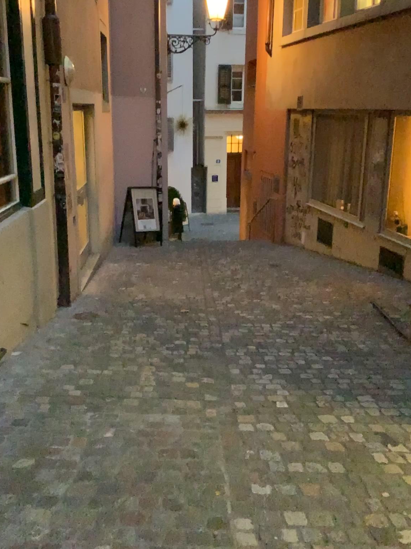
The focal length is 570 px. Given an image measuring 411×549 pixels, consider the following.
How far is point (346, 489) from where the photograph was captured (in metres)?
2.55

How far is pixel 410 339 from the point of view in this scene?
4.68m

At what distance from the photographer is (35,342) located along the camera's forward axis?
173 inches

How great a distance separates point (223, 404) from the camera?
3418 mm

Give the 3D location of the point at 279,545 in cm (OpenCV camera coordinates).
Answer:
(27, 100, 217)

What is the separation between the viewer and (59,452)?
8.94 feet

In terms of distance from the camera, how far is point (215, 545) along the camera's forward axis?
2.14 m

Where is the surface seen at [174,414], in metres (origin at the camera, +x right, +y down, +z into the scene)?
(-0.17, 0.78, 3.23)

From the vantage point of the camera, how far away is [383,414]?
3.31 m

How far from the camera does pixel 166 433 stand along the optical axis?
9.83 feet

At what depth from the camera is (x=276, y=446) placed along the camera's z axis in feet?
9.54

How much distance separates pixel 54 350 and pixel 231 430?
1733 millimetres

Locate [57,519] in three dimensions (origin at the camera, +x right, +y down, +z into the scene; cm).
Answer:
(-57, 93, 222)
